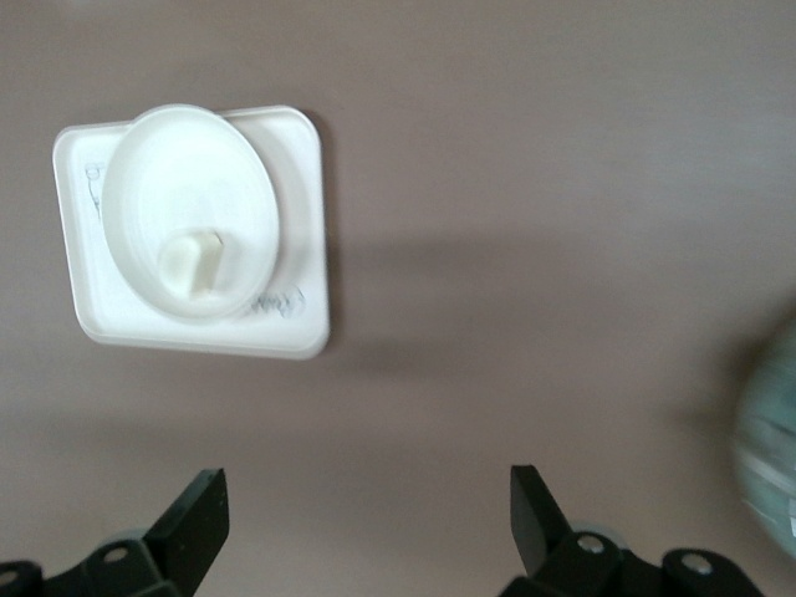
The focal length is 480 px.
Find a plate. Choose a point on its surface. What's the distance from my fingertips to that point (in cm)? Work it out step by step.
Where the fingertips would meet: pixel (369, 475), depth ≈ 16.4 cm
Plate: pixel (187, 187), depth ≈ 46.1 cm
Forward = object depth − fingertip depth = 46.1 − 16.4 = 29.7 cm
Right of the fingertips ≈ -19.5 cm
Down from the fingertips ≈ -16.9 cm
Straight-line distance = √(forward² + right² + down²) = √(29.7² + (-19.5)² + (-16.9)²) = 39.3 cm
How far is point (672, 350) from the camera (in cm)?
36.0
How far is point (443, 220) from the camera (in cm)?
39.6
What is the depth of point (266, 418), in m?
0.486
